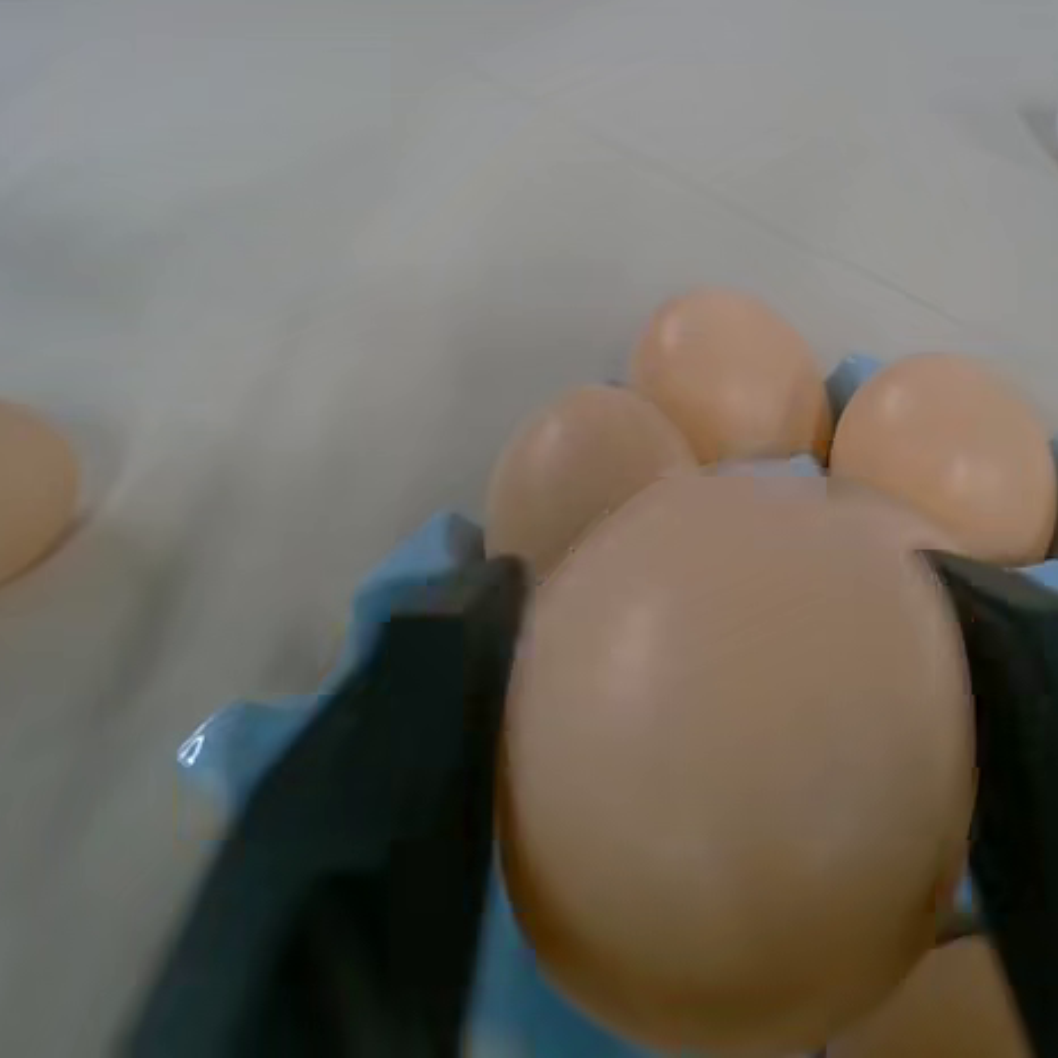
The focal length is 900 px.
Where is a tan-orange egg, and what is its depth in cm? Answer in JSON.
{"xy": [739, 775], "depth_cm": 6.9}
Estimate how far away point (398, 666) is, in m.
0.072
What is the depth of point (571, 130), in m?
0.363
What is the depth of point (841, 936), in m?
0.068
